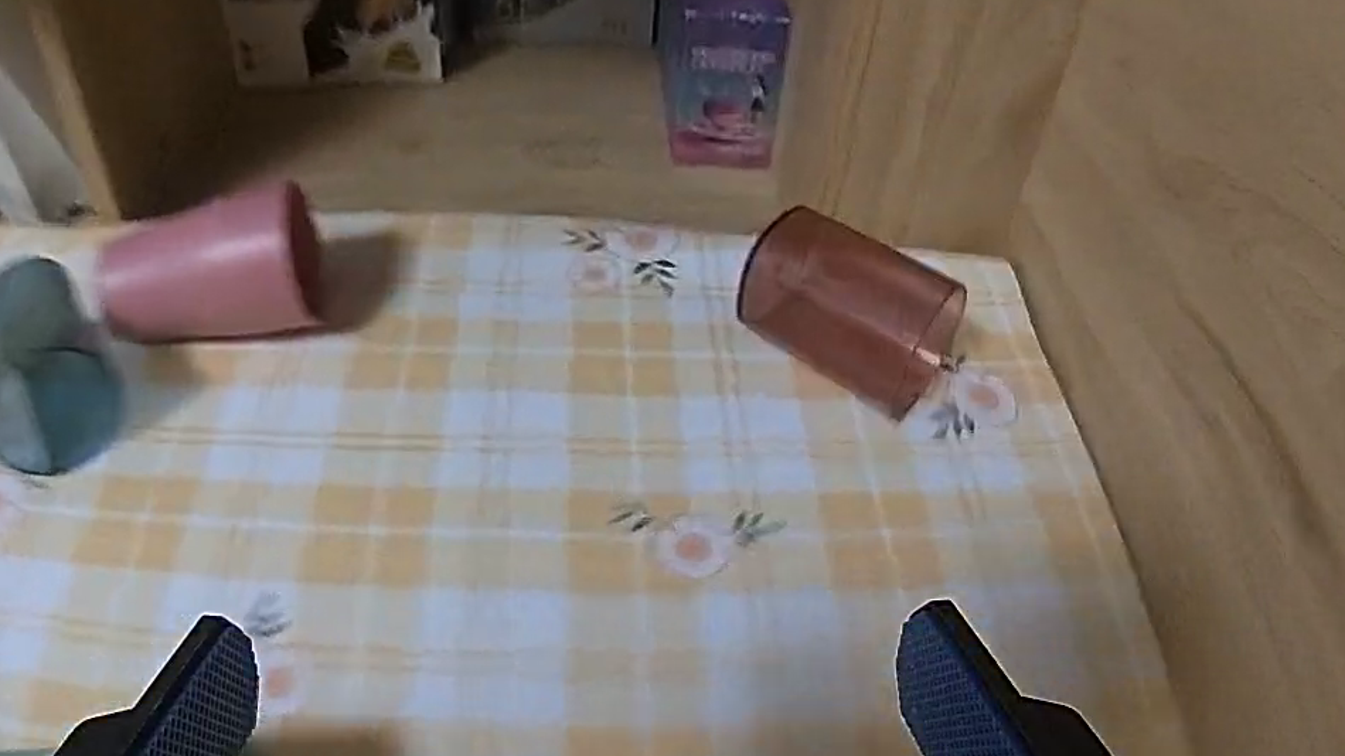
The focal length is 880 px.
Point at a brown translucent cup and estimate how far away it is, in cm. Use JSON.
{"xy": [862, 315], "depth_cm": 37.8}
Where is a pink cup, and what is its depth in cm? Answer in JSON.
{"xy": [241, 264], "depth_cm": 37.6}
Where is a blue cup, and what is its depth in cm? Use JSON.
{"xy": [53, 404], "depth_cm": 34.4}
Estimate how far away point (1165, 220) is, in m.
0.318
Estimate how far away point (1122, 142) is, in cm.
34.7
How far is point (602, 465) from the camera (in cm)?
37.2
